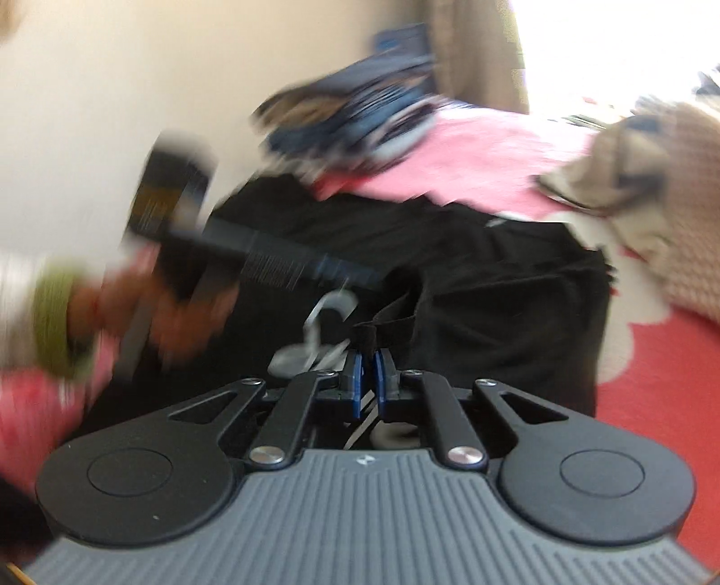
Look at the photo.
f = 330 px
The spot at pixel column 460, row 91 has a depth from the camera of 57 in.
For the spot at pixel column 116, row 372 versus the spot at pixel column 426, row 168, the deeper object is the spot at pixel column 426, row 168.
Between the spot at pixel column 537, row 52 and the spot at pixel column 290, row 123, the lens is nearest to the spot at pixel column 290, row 123.
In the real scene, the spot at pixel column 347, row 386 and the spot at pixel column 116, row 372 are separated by 9 in, point to point.
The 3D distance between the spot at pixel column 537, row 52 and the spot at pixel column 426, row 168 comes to 52 in.
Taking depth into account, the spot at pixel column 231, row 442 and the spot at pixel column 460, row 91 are 70 in apart.
